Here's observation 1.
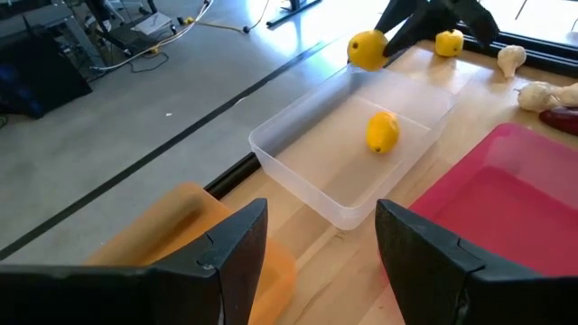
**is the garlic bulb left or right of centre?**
right

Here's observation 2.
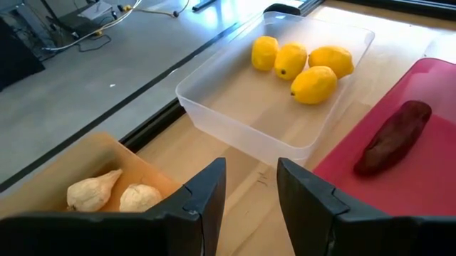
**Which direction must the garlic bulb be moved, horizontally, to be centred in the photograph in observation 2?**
right

